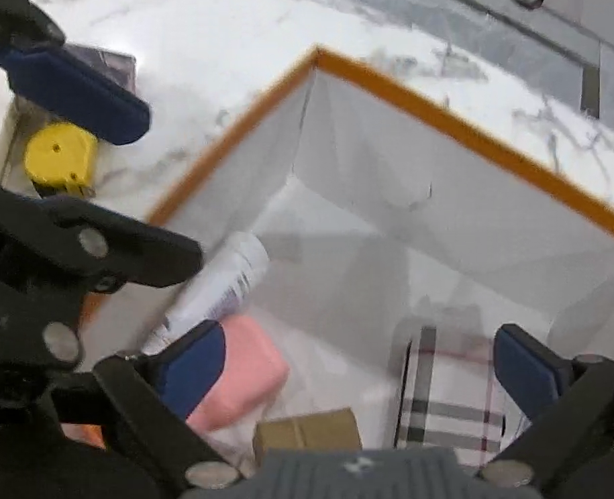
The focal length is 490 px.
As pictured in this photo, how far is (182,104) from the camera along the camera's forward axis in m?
0.364

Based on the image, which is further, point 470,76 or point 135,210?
point 470,76

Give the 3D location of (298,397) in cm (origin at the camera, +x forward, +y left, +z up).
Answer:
(27.2, 0.5, -8.2)

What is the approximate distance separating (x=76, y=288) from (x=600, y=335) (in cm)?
25.8

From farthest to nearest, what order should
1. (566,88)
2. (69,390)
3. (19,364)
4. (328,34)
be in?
(566,88) → (328,34) → (69,390) → (19,364)

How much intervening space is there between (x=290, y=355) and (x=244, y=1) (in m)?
0.342

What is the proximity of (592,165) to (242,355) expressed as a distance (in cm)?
36.7

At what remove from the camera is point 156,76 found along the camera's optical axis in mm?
375

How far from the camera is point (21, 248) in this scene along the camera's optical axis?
3.08 inches

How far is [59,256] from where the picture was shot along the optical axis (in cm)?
8.6

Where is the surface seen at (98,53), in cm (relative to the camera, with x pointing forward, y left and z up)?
(33.3, 15.9, 14.2)

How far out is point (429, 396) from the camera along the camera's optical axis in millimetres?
258

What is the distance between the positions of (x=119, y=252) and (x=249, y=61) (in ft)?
1.081

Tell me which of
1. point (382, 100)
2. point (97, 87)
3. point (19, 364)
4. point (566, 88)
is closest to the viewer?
point (19, 364)

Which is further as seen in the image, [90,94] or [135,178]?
[135,178]

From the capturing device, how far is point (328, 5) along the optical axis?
1.506 feet

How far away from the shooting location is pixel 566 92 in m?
1.153

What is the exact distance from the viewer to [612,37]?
51.39 inches

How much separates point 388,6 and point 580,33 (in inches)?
26.58

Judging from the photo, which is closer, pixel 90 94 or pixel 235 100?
pixel 90 94

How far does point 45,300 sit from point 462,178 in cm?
22.7

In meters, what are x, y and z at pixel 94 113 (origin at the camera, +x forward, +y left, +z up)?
(0.143, 0.067, 0.041)

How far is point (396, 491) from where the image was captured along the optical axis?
51 mm
